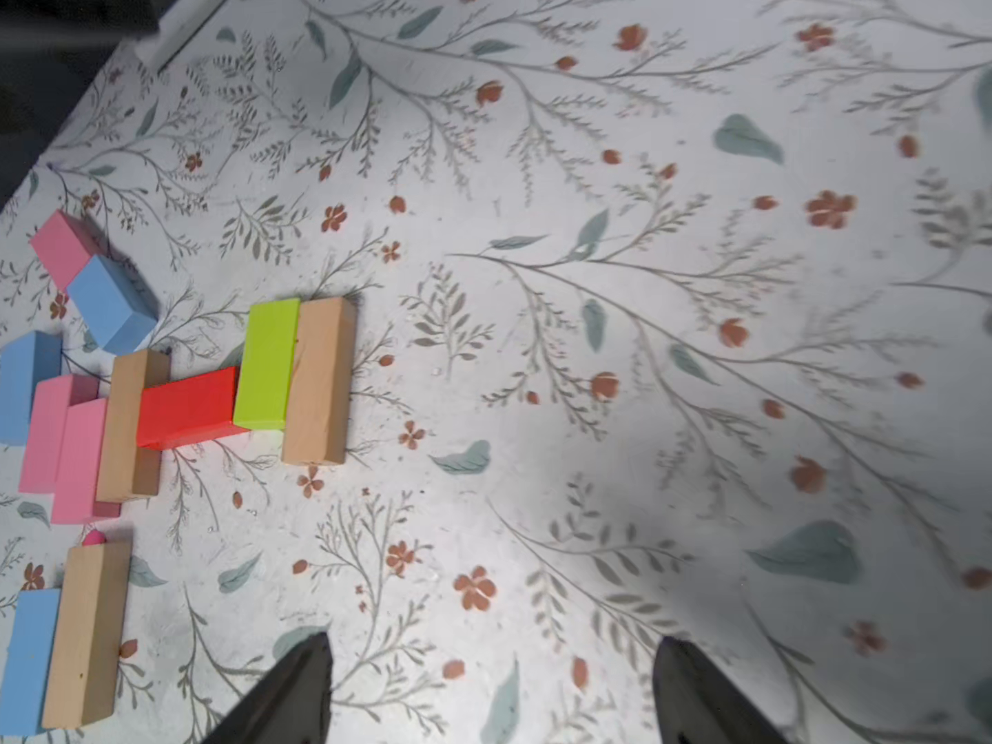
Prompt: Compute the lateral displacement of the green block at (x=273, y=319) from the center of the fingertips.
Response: Should be 115 mm left.

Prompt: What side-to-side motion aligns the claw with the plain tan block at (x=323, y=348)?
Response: Approximately 84 mm left.

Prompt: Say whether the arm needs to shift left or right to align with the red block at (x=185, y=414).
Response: Looks like left.

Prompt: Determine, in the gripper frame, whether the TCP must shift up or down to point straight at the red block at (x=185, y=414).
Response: It's down.

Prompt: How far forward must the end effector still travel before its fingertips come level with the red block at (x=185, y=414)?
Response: Still 141 mm.

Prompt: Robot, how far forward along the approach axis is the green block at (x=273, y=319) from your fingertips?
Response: 161 mm along the approach axis.

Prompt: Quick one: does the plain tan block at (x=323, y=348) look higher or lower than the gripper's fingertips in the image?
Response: In the image, the plain tan block at (x=323, y=348) appears higher than the gripper's fingertips.

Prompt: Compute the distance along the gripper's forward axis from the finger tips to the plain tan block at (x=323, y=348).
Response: 143 mm or so.

